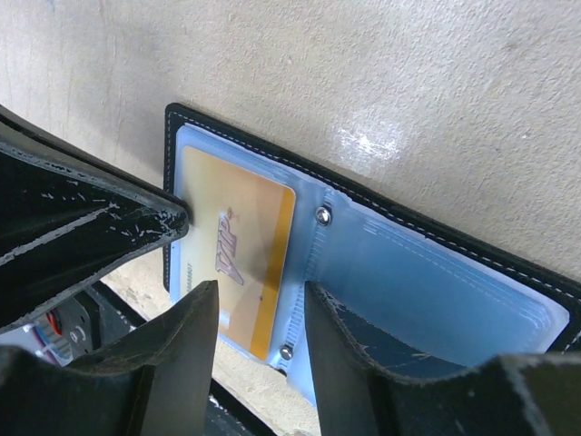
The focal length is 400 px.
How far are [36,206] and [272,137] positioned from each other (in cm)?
8.1

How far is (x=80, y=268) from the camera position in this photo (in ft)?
0.447

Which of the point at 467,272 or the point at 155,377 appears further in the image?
the point at 467,272

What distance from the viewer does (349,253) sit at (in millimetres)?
134

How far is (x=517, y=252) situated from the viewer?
4.24 inches

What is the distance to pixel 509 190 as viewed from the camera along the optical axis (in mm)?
103

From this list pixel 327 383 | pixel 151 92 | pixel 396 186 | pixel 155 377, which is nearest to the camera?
pixel 155 377

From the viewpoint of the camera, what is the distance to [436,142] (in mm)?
109

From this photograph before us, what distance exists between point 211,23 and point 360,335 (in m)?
0.115

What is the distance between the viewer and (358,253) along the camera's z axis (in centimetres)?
13.1

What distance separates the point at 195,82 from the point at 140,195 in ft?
0.162

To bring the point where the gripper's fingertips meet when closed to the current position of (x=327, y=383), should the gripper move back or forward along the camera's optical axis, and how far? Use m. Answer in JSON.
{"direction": "back", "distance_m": 0.052}

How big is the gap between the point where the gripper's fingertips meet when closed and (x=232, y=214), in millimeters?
33

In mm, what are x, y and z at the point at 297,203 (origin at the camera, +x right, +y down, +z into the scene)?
(2, -5, 138)

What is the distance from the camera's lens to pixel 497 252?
109 mm

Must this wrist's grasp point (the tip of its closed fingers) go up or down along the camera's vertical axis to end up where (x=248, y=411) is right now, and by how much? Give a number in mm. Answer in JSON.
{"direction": "down", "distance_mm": 82}

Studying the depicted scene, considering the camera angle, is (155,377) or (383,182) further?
(383,182)

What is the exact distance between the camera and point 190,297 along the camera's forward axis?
116 millimetres

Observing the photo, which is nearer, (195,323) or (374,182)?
(195,323)

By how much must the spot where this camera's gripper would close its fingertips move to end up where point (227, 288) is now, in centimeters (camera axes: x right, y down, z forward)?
(-1.6, 0.3, 2.5)

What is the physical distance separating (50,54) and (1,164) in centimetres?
13.1

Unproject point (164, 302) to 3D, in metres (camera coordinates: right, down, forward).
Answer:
(-0.075, 0.050, 0.231)

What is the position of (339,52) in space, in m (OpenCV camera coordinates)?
(0.014, -0.048, 0.116)

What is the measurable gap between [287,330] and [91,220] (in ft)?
0.287

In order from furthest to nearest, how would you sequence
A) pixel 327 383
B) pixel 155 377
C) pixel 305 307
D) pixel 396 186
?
1. pixel 305 307
2. pixel 396 186
3. pixel 327 383
4. pixel 155 377

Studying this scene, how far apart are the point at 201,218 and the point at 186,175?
1.9 cm

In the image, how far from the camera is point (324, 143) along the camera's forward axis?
0.424 feet
